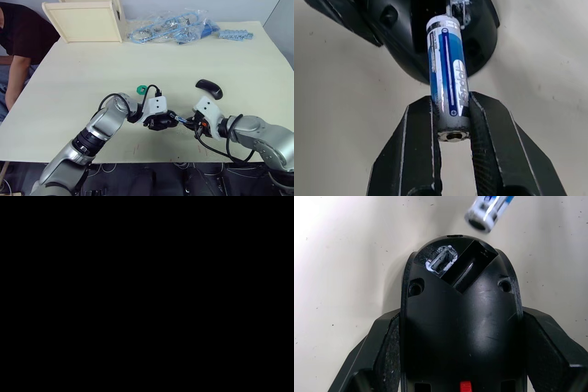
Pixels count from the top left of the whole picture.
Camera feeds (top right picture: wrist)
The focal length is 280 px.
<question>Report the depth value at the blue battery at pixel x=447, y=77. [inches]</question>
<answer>3.8 inches, roughly.</answer>
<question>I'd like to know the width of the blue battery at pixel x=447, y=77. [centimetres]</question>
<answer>It measures about 1.3 centimetres.</answer>
